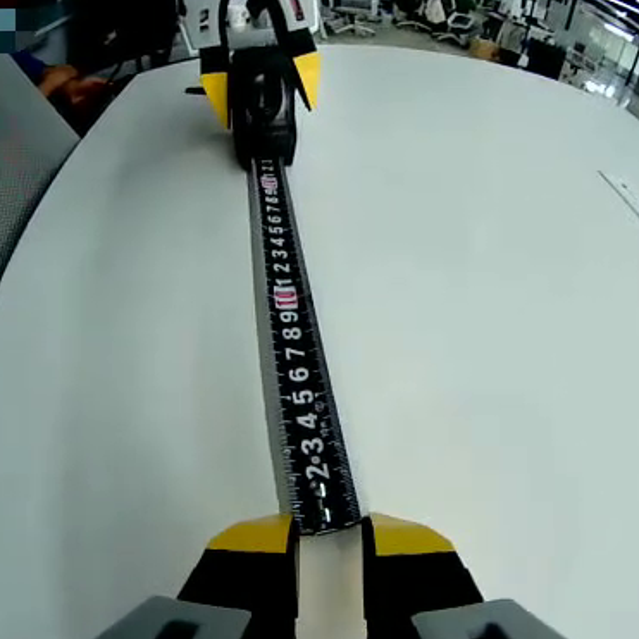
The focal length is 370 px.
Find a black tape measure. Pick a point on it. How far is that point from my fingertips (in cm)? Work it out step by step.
Where the fingertips would meet: at (330, 512), depth ≈ 12.5 cm
Black tape measure: at (312, 443), depth ≈ 12.9 cm
Forward = object depth - fingertip depth = 12.9 - 12.5 = 0.4 cm
Right of the fingertips ≈ -0.6 cm
Down from the fingertips ≈ -2.6 cm
Total distance = sqrt(forward^2 + right^2 + down^2) = sqrt(0.4^2 + (-0.6)^2 + (-2.6)^2) = 2.7 cm
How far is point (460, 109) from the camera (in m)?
0.334
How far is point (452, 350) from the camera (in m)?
0.169
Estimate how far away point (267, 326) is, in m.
0.162
